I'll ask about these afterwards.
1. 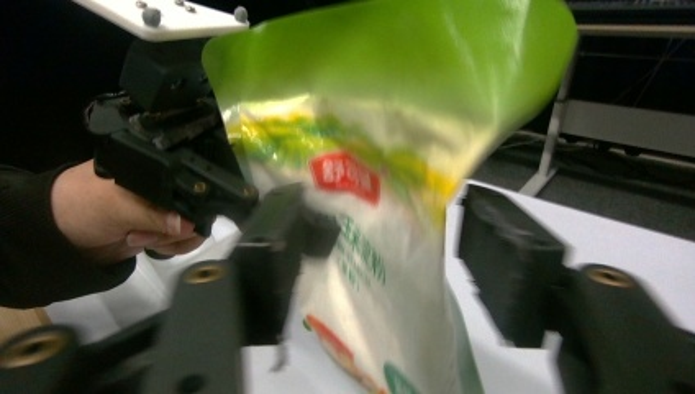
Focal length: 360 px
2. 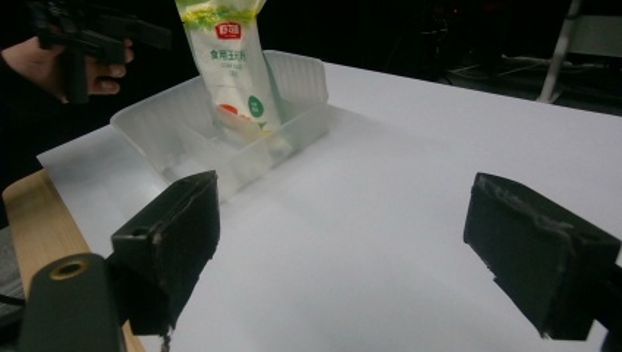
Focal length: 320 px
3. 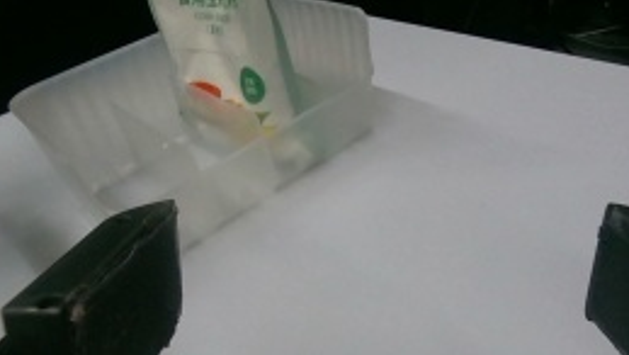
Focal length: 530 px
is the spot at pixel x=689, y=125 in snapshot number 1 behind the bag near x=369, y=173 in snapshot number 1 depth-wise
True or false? True.
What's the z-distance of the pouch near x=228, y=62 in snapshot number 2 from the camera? Its depth is about 0.371m.
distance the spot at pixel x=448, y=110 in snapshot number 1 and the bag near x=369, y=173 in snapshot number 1 Roughly 0.047m in a straight line.
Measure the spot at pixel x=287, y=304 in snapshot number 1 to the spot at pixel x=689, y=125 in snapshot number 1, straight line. Straight line: 1.869m.
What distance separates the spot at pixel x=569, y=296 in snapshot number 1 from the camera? It's roughly 0.068m from the lens.
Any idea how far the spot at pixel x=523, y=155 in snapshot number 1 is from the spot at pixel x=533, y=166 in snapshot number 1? About 0.133m, straight-line.
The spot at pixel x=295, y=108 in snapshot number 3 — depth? About 0.393m from the camera.
